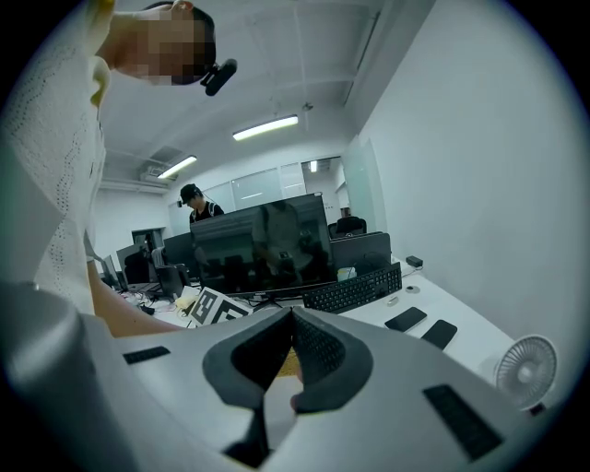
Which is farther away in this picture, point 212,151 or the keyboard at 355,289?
point 212,151
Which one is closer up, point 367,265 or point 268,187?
point 367,265
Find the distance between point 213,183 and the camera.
2.92 metres
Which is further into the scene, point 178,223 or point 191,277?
point 178,223
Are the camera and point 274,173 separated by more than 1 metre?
yes
